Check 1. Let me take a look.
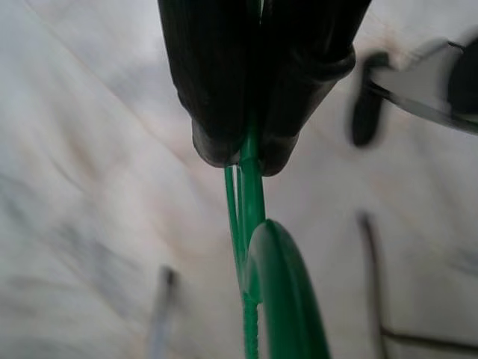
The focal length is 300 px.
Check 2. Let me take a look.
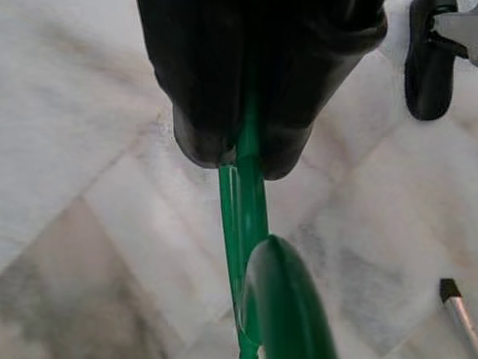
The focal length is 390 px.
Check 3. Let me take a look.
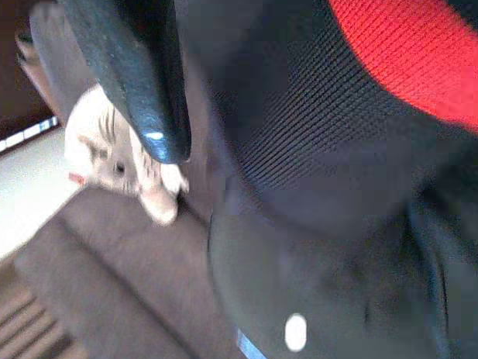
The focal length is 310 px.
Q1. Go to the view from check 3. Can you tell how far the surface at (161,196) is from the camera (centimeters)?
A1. 76.2 cm

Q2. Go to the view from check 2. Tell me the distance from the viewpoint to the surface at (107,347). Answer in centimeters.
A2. 65.0 cm

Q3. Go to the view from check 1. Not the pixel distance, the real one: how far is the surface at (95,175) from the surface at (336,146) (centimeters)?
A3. 51.7 cm

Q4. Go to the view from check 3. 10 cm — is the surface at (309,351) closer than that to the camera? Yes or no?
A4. no

